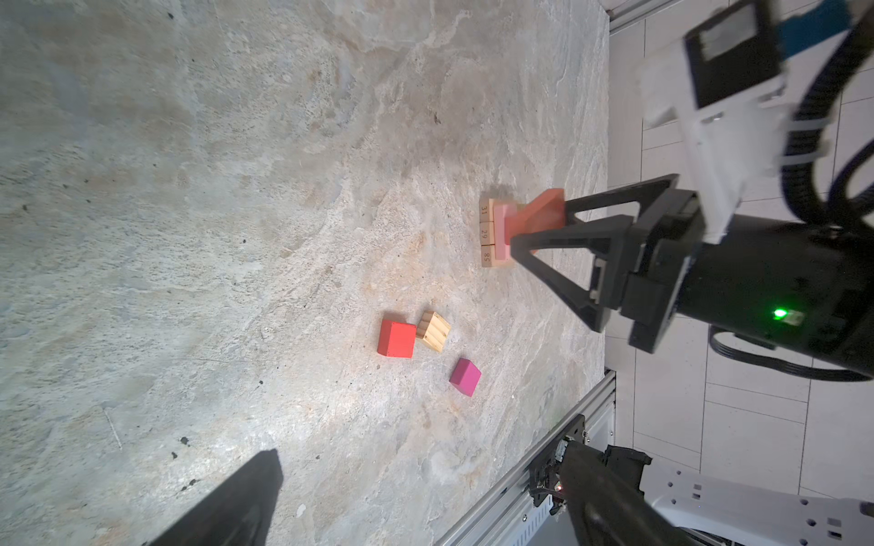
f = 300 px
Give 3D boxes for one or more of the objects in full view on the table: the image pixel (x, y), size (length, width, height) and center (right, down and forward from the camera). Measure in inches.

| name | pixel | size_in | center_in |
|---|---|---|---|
| red cube | [397, 339] | [1.2, 1.1, 0.6] | [-1.5, 2.3, 10.9] |

